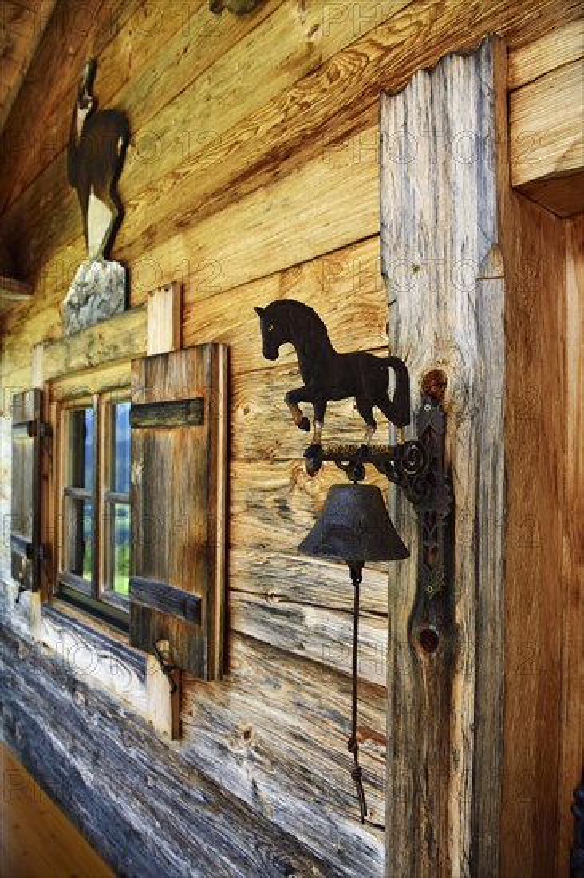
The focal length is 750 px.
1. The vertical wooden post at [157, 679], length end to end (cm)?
Around 102 centimeters long.
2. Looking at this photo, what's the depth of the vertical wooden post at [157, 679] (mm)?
1698 millimeters or so.
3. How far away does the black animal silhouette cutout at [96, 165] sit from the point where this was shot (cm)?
The black animal silhouette cutout at [96, 165] sits about 210 centimeters away.
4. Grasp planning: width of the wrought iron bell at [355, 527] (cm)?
That'd be about 11 centimeters.
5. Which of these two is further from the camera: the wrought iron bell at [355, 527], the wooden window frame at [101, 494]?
The wooden window frame.
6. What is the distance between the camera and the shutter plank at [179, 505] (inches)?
63 inches.
